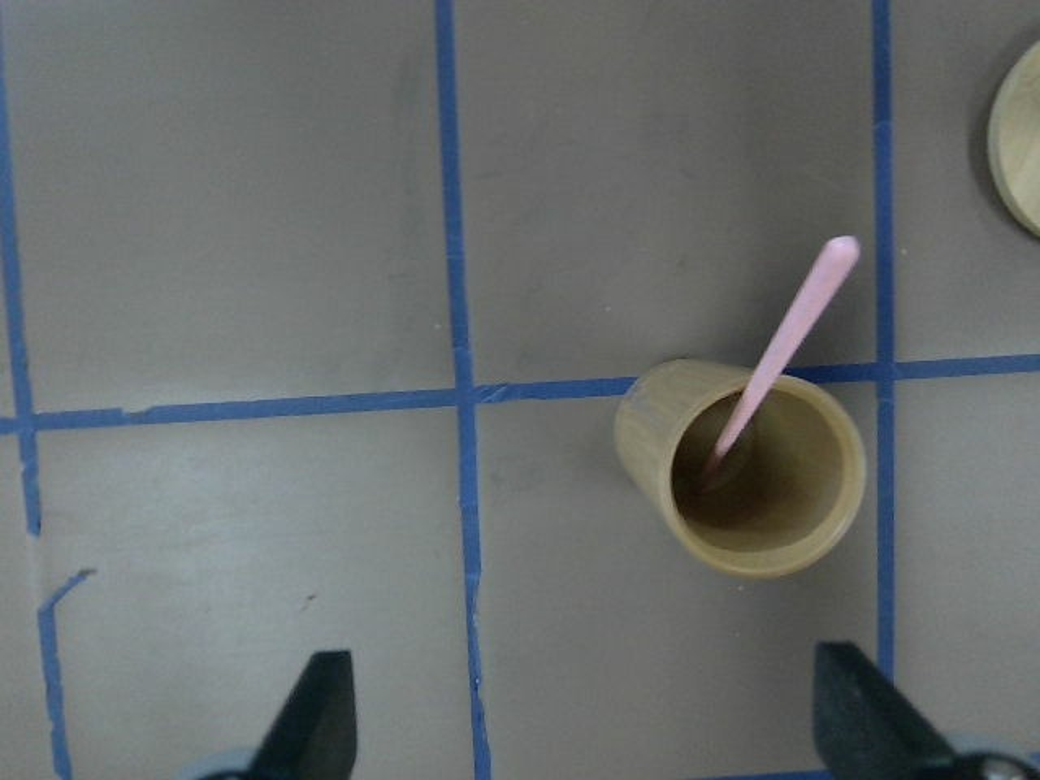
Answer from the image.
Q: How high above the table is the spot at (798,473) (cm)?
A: 7.5 cm
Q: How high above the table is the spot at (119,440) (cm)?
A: 0.0 cm
